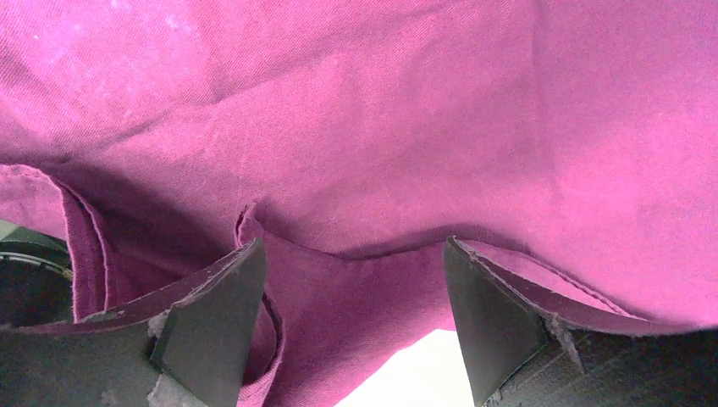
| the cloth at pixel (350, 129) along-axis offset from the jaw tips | 49 millimetres |
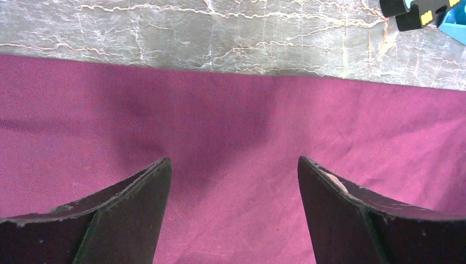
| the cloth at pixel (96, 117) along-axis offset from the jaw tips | 15 millimetres |
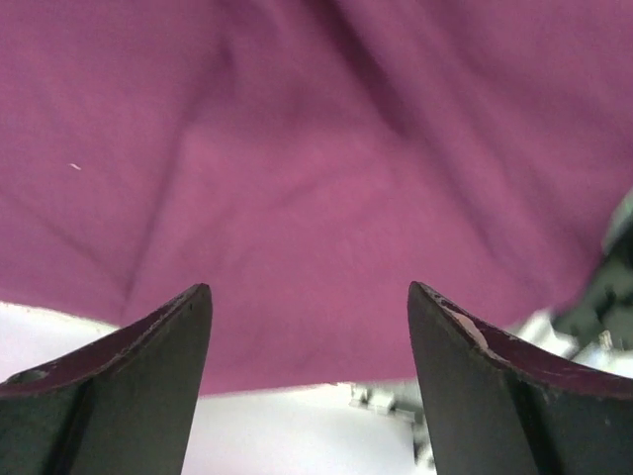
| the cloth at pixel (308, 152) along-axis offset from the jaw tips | 133 millimetres |
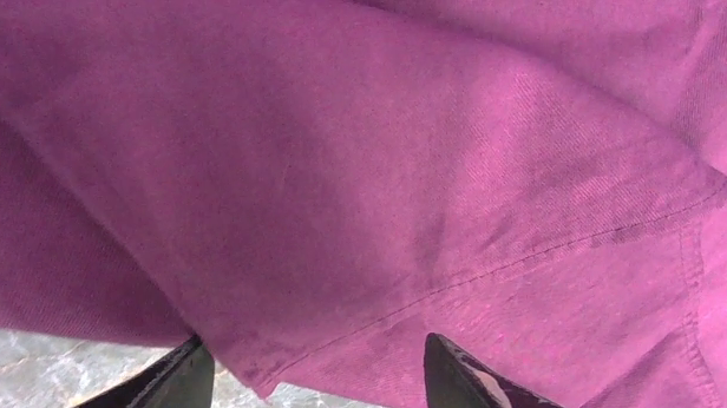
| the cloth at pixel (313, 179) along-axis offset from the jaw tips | 21 millimetres |
